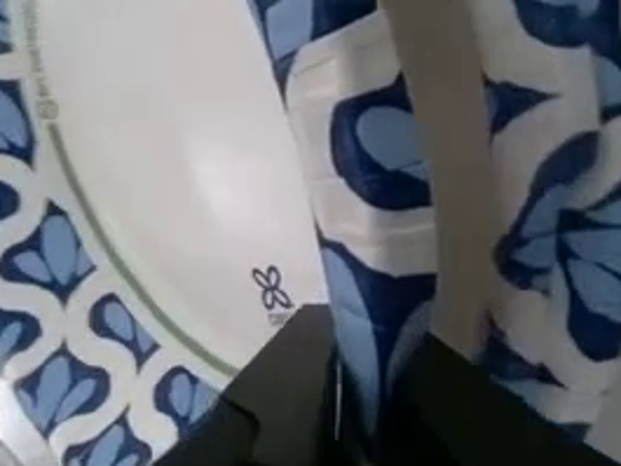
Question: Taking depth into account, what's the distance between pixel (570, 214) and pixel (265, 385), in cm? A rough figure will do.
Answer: Around 5 cm.

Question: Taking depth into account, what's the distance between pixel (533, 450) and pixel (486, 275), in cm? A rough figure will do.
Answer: Around 5 cm.

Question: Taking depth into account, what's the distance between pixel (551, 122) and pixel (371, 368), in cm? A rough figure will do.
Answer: Around 5 cm.

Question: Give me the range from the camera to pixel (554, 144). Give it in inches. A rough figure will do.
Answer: Roughly 4 in.

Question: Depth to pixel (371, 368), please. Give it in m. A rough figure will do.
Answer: Pixel (371, 368) sits about 0.09 m away.

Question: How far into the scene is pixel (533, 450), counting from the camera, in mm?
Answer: About 67 mm from the camera.

